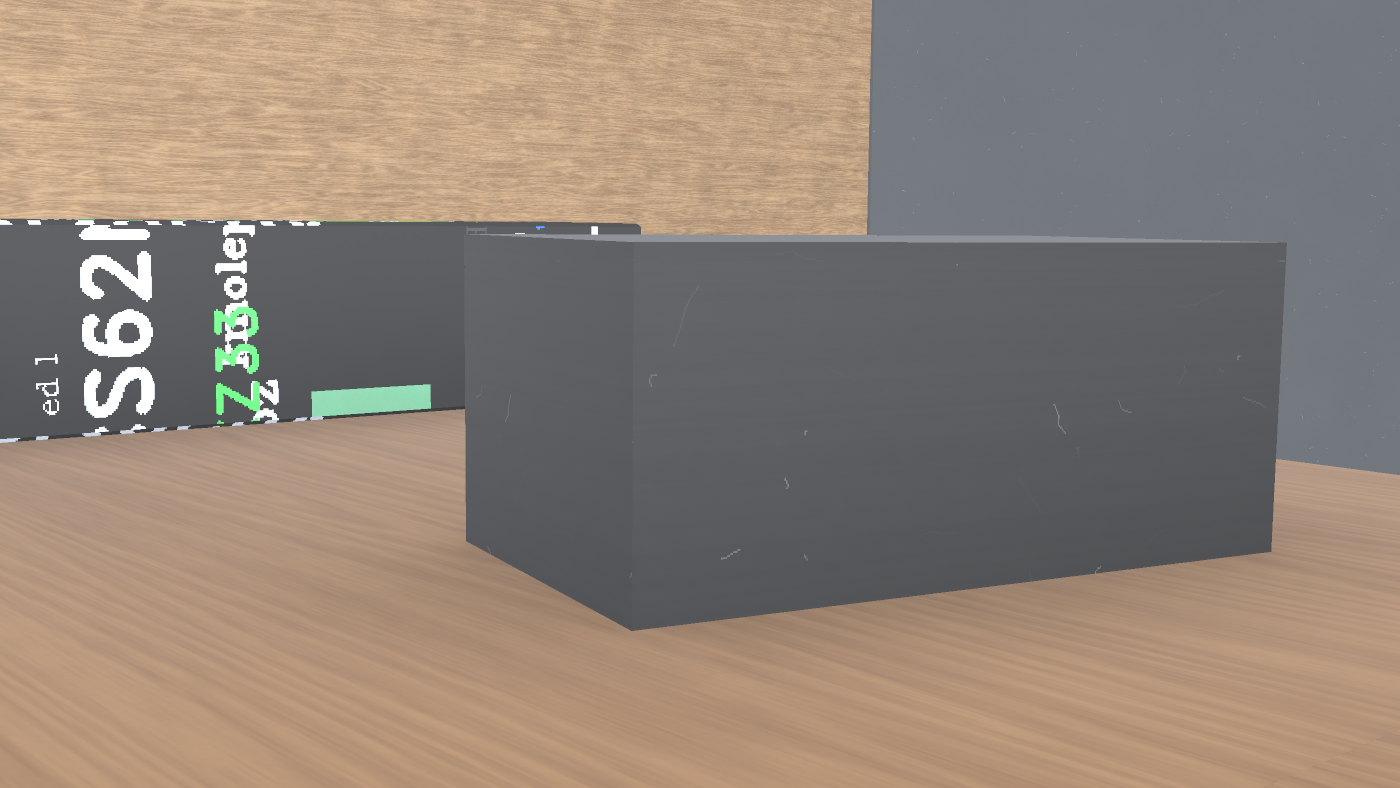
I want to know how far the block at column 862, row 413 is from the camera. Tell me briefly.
Roughly 18.4 cm.
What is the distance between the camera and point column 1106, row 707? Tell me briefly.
14.7 cm or so.
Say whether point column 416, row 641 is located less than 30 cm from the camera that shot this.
yes
